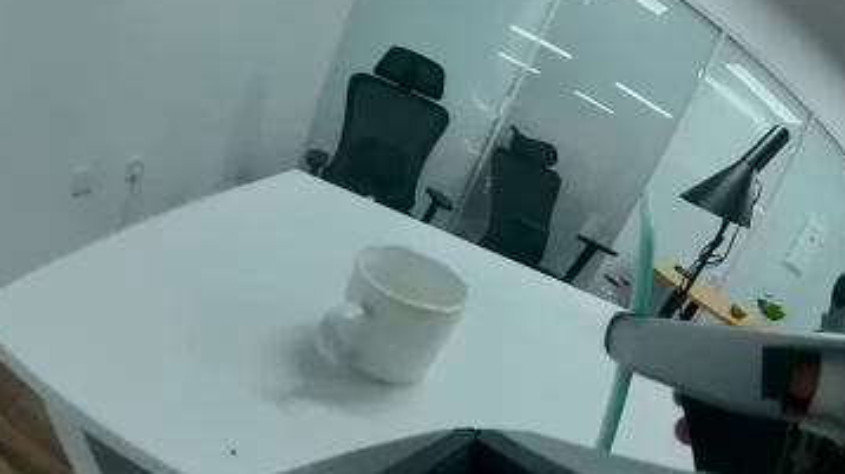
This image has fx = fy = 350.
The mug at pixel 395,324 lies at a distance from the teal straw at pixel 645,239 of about 16.8cm.
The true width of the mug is 8.0cm.
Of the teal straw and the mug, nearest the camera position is the teal straw.
